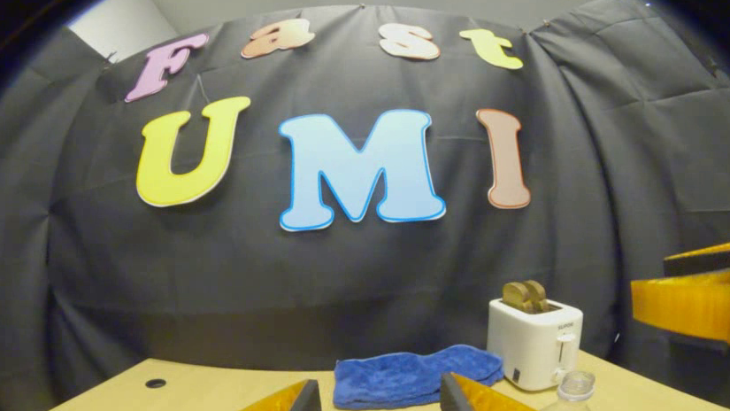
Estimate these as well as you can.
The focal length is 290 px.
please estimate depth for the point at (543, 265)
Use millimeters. 628 millimeters, roughly.
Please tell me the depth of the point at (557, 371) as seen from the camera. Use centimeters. The point at (557, 371) sits about 31.8 centimeters away.
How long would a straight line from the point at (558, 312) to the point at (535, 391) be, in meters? Just about 0.173 meters.
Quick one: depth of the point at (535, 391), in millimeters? Close to 328 millimeters.
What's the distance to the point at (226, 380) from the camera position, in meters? About 0.464 meters.
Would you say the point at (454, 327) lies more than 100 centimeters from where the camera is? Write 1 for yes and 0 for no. 0
